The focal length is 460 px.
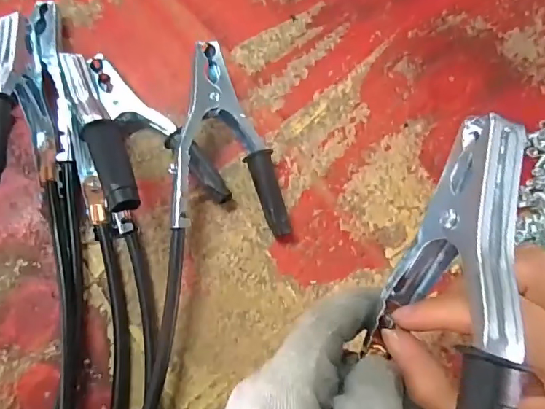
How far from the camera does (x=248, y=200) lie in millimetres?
336

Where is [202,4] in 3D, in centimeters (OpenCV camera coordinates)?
(-5.9, -17.0, 37.7)

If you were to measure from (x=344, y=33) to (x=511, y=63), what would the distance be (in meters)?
0.133

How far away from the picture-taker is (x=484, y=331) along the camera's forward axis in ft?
0.539

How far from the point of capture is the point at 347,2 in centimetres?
38.3

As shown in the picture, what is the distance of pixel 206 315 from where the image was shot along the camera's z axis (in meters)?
0.314

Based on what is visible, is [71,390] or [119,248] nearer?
[71,390]

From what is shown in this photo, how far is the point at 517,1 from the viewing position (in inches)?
15.40

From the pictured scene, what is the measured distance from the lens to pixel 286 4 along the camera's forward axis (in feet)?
1.250

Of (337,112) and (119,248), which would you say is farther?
(337,112)

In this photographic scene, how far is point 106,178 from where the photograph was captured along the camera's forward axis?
0.845 ft

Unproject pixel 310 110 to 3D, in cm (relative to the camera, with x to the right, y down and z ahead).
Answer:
(2.9, -7.4, 35.7)

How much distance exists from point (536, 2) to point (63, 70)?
38.7 cm

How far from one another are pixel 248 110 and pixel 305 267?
0.126 meters

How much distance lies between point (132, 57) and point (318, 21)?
15.6cm

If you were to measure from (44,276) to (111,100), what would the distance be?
0.135 m

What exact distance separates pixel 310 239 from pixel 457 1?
0.240 m

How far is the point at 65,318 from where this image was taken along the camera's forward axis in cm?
29.3

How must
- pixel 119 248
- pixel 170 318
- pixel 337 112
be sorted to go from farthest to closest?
pixel 337 112, pixel 119 248, pixel 170 318

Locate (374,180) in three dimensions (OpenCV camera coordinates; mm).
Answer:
(74, -18, 345)

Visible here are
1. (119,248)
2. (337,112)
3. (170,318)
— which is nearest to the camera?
(170,318)

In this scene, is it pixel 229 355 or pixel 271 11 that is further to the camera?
pixel 271 11

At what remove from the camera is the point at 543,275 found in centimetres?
19.2
